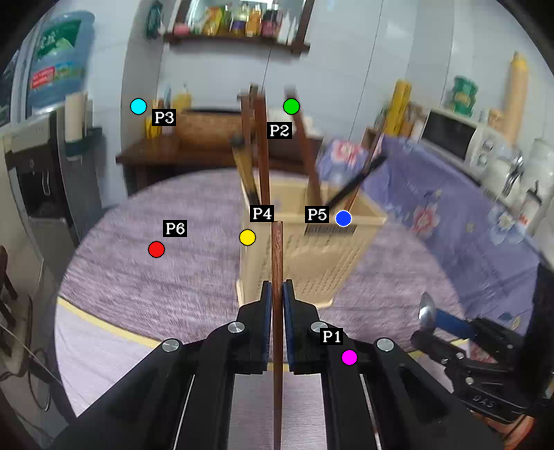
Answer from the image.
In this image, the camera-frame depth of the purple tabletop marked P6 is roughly 0.309 m.
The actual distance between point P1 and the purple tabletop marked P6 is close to 0.334 m.
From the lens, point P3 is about 0.698 m away.
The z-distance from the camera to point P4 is 0.191 m.
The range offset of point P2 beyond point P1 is 0.049 m.
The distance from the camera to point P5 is 0.184 m.
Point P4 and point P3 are 0.991 m apart.
